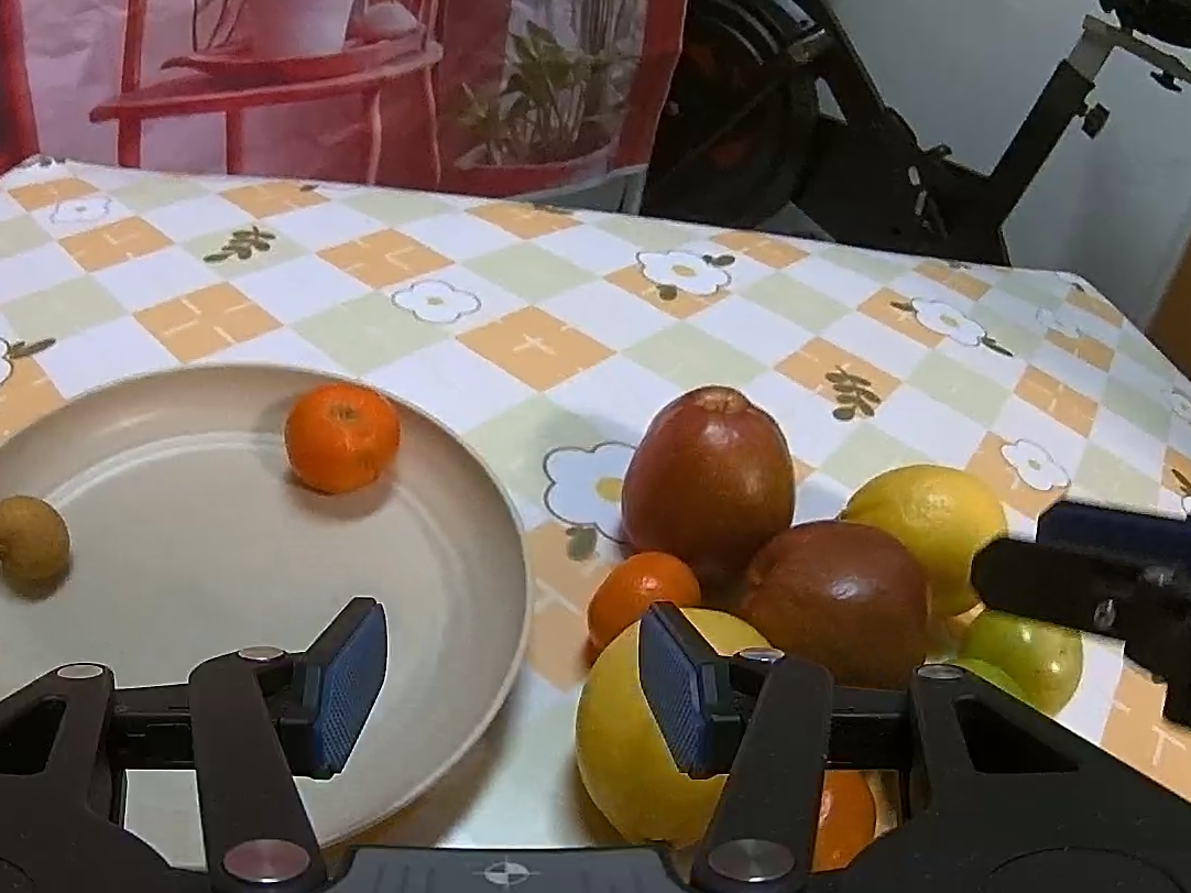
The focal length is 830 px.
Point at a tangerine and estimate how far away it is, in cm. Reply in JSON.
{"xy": [341, 437], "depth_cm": 27.3}
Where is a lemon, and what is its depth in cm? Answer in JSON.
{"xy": [933, 523], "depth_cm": 25.3}
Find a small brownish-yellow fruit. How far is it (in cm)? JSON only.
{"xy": [28, 545], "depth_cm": 22.5}
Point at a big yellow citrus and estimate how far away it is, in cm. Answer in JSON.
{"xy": [625, 738], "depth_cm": 18.4}
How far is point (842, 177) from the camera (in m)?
1.281
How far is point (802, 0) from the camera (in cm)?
118.6
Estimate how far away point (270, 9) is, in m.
0.781
